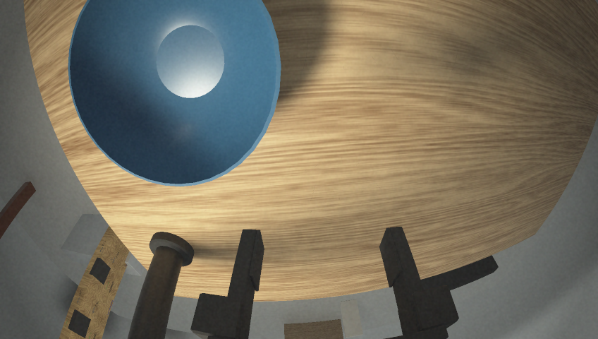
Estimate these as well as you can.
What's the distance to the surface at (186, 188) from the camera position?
29.4 cm
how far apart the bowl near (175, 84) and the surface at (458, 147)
37.9 cm
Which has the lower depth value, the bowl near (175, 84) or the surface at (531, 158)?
The bowl near (175, 84)
